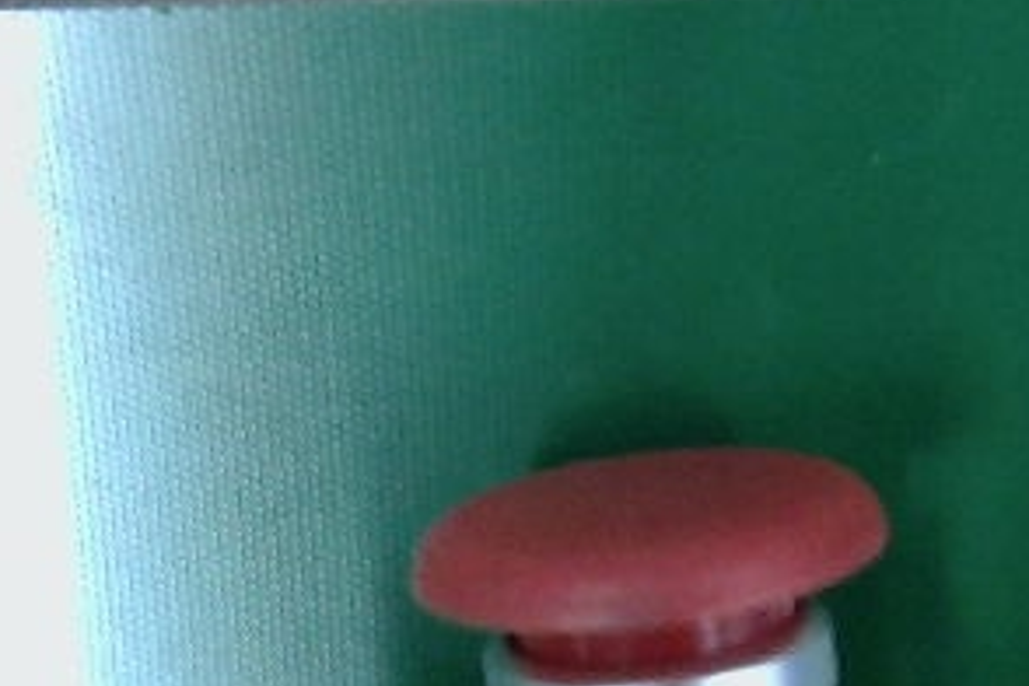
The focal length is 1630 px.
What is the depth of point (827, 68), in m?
0.145
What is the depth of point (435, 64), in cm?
14.7
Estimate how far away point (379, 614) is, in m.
0.158
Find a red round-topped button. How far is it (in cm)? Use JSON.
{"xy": [656, 558], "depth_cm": 13.0}
